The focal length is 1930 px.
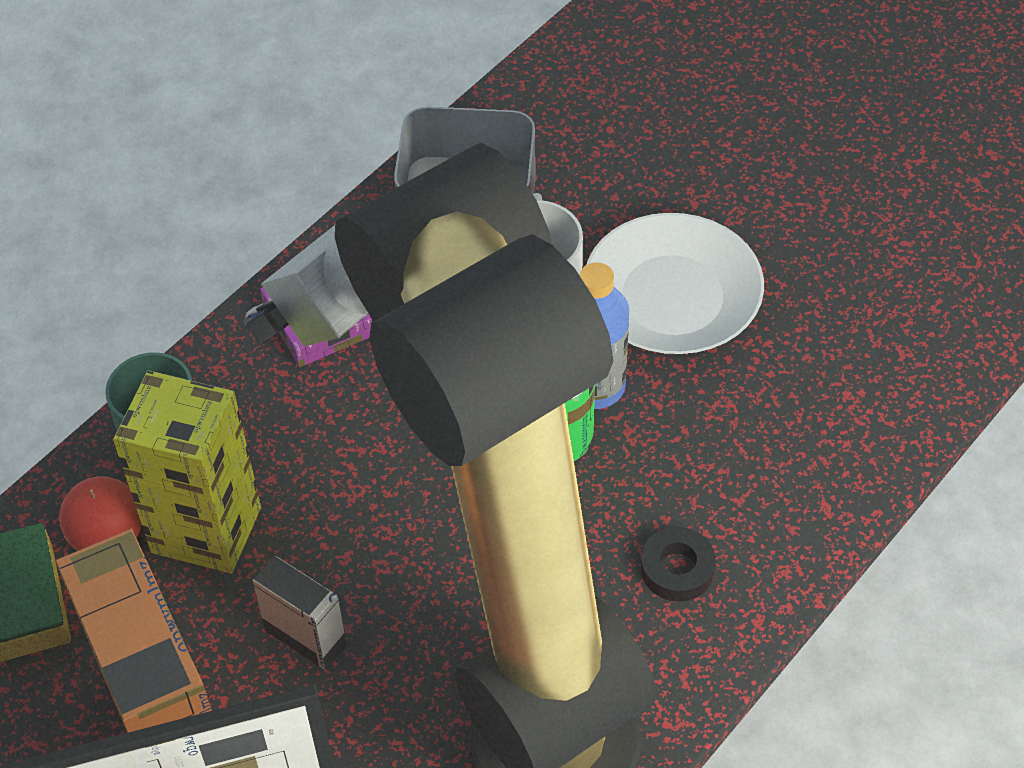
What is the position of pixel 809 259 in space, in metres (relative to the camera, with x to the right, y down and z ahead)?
(0.293, -0.123, 1.902)

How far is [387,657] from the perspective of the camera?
5.435 ft

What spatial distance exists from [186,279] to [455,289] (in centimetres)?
169.5

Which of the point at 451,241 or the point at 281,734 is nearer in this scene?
the point at 281,734

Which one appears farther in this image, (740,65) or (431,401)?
(740,65)

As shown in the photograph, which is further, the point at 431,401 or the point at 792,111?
the point at 792,111

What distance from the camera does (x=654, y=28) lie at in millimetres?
2092

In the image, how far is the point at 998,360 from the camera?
5.994ft

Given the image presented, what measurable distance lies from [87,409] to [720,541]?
4.158ft

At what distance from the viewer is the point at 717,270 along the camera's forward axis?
74.35 inches

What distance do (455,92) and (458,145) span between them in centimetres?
110.7

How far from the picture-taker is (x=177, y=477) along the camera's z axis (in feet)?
5.224

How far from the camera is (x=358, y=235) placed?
1.338m

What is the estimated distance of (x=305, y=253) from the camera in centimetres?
149.3

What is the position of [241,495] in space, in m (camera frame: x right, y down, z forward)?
(-0.235, 0.097, 1.681)

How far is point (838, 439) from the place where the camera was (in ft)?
5.834

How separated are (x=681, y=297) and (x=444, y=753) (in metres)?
0.523

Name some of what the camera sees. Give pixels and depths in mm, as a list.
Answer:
- plate (682, 281): 1884 mm
